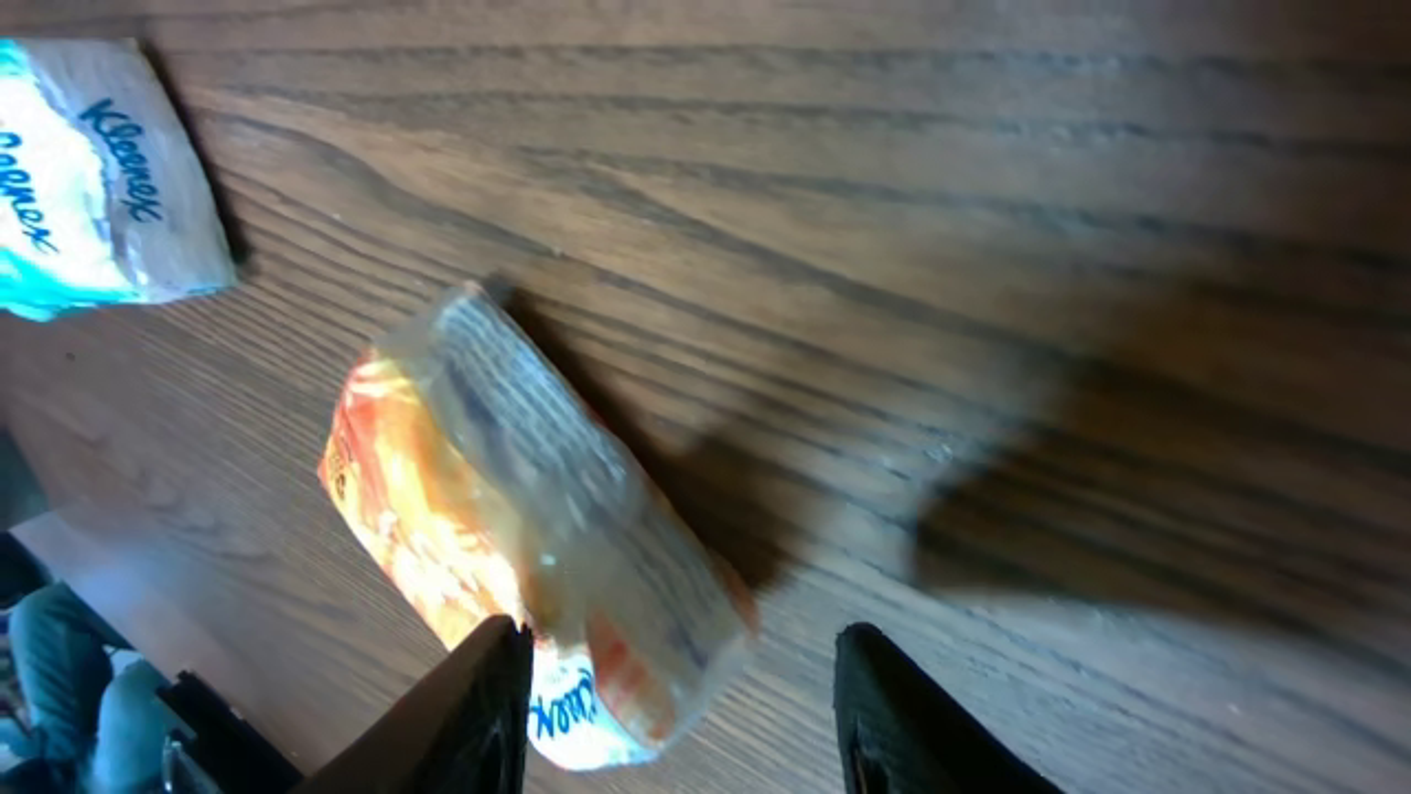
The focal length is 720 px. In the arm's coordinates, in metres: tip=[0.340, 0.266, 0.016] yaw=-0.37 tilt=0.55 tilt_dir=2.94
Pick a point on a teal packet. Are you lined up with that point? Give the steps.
Teal packet: at (111, 221)
Going straight down, the gripper lands at: (776, 553)
Gap right in the picture ≈ -0.140 m
Gap up in the picture ≈ 0.037 m
Picture right, in the arm's axes = (cos(yaw), sin(yaw)) = (cos(-0.37), sin(-0.37)) = (0.932, -0.362)
Picture up, in the arm's axes = (-sin(yaw), cos(yaw)) = (0.362, 0.932)
Move = gap right × picture right + gap up × picture up = -0.140 × (0.932, -0.362) + 0.037 × (0.362, 0.932) = (-0.117, 0.085) m
Target = tip + move = (0.340, 0.266) + (-0.117, 0.085) = (0.223, 0.351) m
Length of the move = √((-0.117)² + 0.085²) = 0.145 m
Lined up (within 0.02 m)? 0.145 ≥ 0.02, so no
